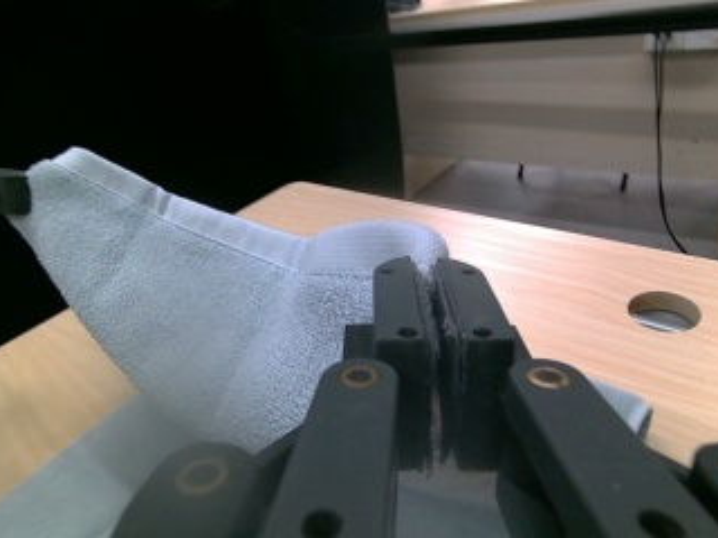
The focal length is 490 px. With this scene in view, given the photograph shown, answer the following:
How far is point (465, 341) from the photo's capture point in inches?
3.01

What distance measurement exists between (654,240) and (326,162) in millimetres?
1087

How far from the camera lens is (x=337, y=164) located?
5.269 ft

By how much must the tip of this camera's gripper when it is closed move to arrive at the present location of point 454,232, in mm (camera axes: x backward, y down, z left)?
(-420, -47, -91)

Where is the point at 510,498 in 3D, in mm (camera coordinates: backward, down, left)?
(-71, 34, -22)

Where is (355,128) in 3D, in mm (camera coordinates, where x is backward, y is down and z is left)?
(-1479, -425, 8)

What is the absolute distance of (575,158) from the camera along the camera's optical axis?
150.6cm

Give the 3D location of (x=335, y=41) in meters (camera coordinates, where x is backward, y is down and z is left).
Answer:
(-1.345, -0.628, 0.063)

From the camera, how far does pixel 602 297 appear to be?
1.288ft

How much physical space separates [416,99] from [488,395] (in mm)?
1811

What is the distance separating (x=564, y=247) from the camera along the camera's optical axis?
46.2cm

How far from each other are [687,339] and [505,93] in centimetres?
136.3

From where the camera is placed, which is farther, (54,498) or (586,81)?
(586,81)

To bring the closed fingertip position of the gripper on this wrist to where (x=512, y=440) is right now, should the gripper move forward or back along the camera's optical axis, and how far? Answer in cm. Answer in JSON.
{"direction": "back", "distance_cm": 4.0}

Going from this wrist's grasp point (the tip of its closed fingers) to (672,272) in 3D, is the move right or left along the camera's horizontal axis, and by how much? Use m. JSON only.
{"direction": "right", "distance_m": 0.250}

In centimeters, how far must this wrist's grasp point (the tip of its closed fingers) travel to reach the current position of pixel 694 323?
33.4

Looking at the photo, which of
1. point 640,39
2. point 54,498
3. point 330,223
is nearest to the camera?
point 54,498

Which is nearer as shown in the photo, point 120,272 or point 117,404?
point 120,272

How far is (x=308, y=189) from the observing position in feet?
2.40

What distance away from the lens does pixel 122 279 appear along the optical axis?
25.1cm

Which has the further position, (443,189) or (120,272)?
(443,189)

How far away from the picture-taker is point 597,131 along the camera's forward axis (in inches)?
55.78

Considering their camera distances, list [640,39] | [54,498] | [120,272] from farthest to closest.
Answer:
[640,39] > [54,498] > [120,272]

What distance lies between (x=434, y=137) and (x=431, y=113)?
0.10 m

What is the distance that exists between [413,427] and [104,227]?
0.789ft

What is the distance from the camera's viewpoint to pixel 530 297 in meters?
0.41

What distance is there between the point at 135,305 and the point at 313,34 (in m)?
1.32
